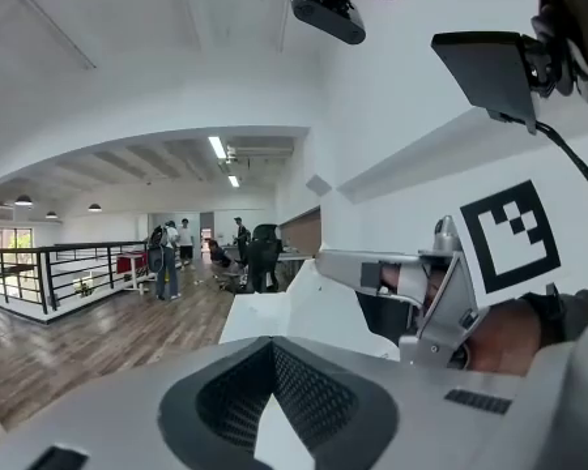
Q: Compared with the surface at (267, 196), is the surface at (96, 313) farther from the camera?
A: no
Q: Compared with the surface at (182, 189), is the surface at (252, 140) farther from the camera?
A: no
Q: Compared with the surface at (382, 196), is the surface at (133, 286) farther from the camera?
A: yes
